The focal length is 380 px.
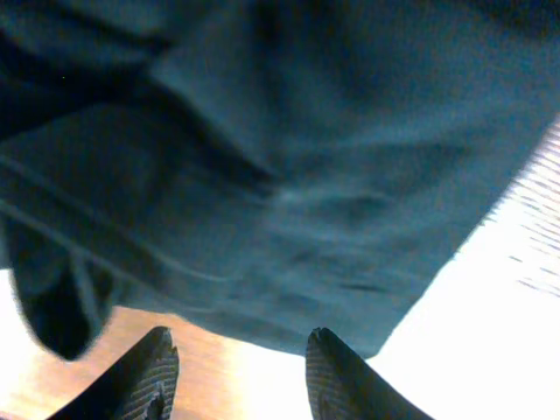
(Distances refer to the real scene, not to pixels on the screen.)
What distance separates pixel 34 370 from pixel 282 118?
0.872 ft

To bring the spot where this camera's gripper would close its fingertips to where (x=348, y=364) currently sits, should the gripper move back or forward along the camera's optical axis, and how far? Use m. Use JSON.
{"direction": "back", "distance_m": 0.021}

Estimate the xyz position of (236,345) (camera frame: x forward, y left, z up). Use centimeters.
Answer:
(20.4, 2.4, -7.4)

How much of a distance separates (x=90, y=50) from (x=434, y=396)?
226mm

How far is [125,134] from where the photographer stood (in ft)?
0.328

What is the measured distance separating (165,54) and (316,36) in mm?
40

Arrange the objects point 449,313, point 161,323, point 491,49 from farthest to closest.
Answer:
point 161,323, point 449,313, point 491,49

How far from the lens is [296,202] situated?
11.2 centimetres

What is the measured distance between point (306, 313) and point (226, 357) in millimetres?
94

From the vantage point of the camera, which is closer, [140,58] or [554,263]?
[140,58]

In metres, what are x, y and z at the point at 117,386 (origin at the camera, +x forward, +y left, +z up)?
(0.060, 0.027, -0.029)

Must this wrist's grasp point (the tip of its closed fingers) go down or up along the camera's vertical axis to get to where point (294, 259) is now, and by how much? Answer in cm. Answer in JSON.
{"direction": "up", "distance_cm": 1.8}

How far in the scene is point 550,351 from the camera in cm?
18.1

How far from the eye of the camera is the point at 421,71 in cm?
9.7

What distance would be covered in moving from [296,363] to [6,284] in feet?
0.551

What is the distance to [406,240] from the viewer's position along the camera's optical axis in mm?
121

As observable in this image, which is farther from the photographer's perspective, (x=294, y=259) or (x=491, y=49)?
(x=294, y=259)

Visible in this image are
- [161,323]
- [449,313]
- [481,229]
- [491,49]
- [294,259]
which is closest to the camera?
[491,49]

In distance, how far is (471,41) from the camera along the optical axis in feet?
0.311

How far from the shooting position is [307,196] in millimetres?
112

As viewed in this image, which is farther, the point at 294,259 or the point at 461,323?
the point at 461,323

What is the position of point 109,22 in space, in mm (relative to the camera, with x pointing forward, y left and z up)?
(99, 47, 52)

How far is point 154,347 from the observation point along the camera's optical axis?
0.254 ft

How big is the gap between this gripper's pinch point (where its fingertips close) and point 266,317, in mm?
48

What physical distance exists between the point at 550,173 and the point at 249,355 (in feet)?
0.520

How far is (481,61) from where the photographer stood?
0.097 m

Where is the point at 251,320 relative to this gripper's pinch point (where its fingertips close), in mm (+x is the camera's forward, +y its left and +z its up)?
(48, 0, -7)
